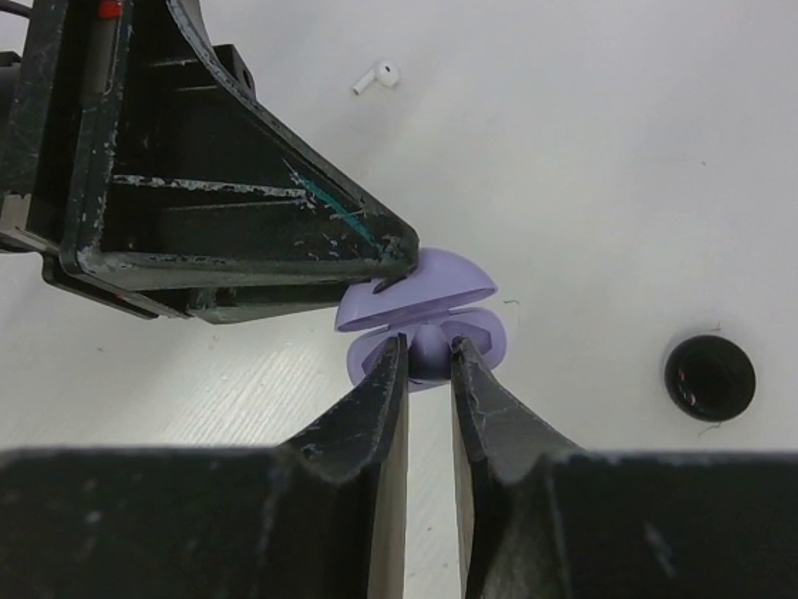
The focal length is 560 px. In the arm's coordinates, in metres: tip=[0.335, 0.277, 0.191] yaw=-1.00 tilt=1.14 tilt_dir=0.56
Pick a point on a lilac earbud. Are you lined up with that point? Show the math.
Lilac earbud: at (421, 308)
Going straight down, the gripper lands at: (432, 350)
Error right in the image: about -0.004 m
Error up in the image: about 0.011 m
Image right, in the arm's axes = (cos(yaw), sin(yaw)) = (cos(-1.00), sin(-1.00)) = (0.540, -0.841)
Image up, in the arm's axes = (-sin(yaw), cos(yaw)) = (0.841, 0.540)
Move = error right * image right + error up * image up = -0.004 * (0.540, -0.841) + 0.011 * (0.841, 0.540) = (0.007, 0.009) m
Target = tip + move = (0.335, 0.277) + (0.007, 0.009) = (0.342, 0.286) m
Length of the move = sqrt(0.007^2 + 0.009^2) = 0.011 m
Lined up (within 0.02 m)? 0.011 < 0.02, so yes
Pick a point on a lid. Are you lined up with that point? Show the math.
Lid: at (447, 282)
Going straight down, the gripper lands at: (432, 350)
Error right in the image: about 0.004 m
Error up in the image: about 0.017 m
Image right, in the arm's axes = (cos(yaw), sin(yaw)) = (cos(-1.00), sin(-1.00)) = (0.540, -0.841)
Image up, in the arm's axes = (-sin(yaw), cos(yaw)) = (0.841, 0.540)
Move = error right * image right + error up * image up = 0.004 * (0.540, -0.841) + 0.017 * (0.841, 0.540) = (0.016, 0.006) m
Target = tip + move = (0.335, 0.277) + (0.016, 0.006) = (0.351, 0.283) m
Length of the move = sqrt(0.016^2 + 0.006^2) = 0.017 m
Lined up (within 0.02 m)? 0.017 < 0.02, so yes
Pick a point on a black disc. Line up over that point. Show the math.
Black disc: at (710, 374)
Going straight down, the gripper lands at: (432, 350)
Error right in the image: about 0.156 m
Error up in the image: about 0.007 m, after correcting for the viewing angle (in raw pixels, the point is below the landing spot)
Image right, in the arm's axes = (cos(yaw), sin(yaw)) = (cos(-1.00), sin(-1.00)) = (0.540, -0.841)
Image up, in the arm's axes = (-sin(yaw), cos(yaw)) = (0.841, 0.540)
Move = error right * image right + error up * image up = 0.156 * (0.540, -0.841) + 0.007 * (0.841, 0.540) = (0.090, -0.127) m
Target = tip + move = (0.335, 0.277) + (0.090, -0.127) = (0.425, 0.150) m
Length of the move = sqrt(0.090^2 + (-0.127)^2) = 0.156 m
Lined up already (within 0.02 m)? 0.156 >= 0.02, so no
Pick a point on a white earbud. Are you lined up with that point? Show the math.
White earbud: at (384, 73)
Going straight down, the gripper lands at: (432, 350)
Error right in the image: about -0.029 m
Error up in the image: about 0.201 m
Image right, in the arm's axes = (cos(yaw), sin(yaw)) = (cos(-1.00), sin(-1.00)) = (0.540, -0.841)
Image up, in the arm's axes = (-sin(yaw), cos(yaw)) = (0.841, 0.540)
Move = error right * image right + error up * image up = -0.029 * (0.540, -0.841) + 0.201 * (0.841, 0.540) = (0.153, 0.133) m
Target = tip + move = (0.335, 0.277) + (0.153, 0.133) = (0.488, 0.410) m
Length of the move = sqrt(0.153^2 + 0.133^2) = 0.203 m
Lined up (within 0.02 m)? 0.203 >= 0.02, so no
